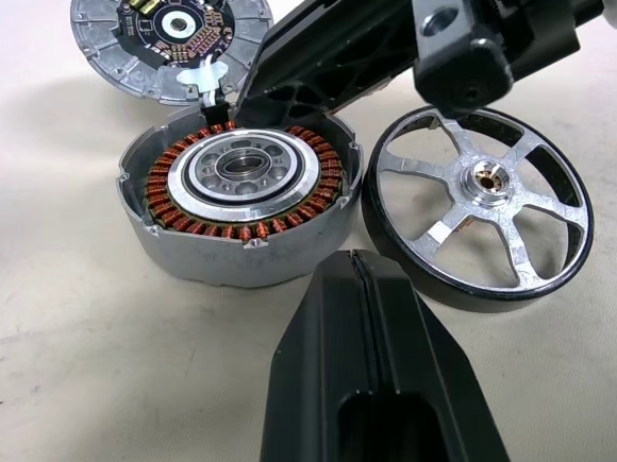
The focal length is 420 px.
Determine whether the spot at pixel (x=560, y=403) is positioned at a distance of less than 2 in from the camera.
Nope.
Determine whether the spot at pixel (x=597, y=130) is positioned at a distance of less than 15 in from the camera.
Yep.
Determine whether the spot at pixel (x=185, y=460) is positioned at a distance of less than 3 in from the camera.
Nope.
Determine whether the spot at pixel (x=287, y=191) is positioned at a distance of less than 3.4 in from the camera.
Nope.
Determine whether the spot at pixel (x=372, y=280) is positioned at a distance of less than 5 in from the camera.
Yep.
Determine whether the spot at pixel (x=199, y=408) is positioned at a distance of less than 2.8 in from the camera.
Nope.
